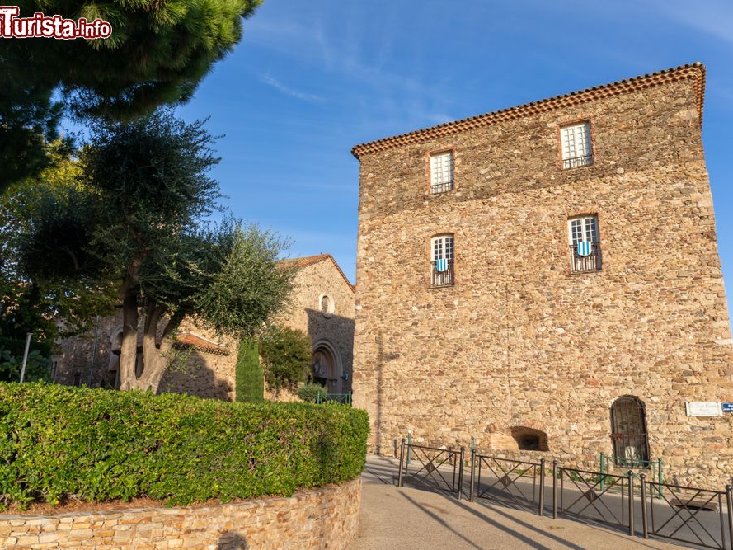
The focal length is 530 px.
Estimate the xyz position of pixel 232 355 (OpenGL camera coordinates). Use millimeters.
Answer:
(-5721, -3439, -22390)

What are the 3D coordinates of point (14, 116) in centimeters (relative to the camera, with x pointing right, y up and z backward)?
(-550, 247, -814)

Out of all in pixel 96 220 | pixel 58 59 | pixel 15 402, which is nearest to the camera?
pixel 15 402

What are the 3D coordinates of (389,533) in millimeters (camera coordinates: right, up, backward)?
(351, -3967, -8119)

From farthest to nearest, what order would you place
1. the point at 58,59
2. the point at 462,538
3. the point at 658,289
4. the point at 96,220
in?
the point at 658,289, the point at 96,220, the point at 462,538, the point at 58,59

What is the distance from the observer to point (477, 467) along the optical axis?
1425 cm

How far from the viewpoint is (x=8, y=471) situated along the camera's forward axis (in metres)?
4.99

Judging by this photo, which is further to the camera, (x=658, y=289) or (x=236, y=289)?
(x=658, y=289)

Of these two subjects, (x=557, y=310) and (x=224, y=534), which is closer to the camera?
(x=224, y=534)

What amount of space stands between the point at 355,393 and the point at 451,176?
753 centimetres

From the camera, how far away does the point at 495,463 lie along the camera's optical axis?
1389 centimetres

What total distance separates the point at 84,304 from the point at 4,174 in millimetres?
9398

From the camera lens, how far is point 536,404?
564 inches

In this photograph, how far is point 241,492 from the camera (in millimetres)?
6264

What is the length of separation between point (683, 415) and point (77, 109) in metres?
14.2

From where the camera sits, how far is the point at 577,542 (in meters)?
8.00

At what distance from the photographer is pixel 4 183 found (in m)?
8.47

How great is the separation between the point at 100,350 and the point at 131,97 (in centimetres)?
1816

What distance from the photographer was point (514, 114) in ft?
53.1

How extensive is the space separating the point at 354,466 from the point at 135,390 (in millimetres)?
3702

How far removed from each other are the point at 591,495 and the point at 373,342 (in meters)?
7.92

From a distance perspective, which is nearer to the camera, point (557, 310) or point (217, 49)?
point (217, 49)

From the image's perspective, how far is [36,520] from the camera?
4884 mm
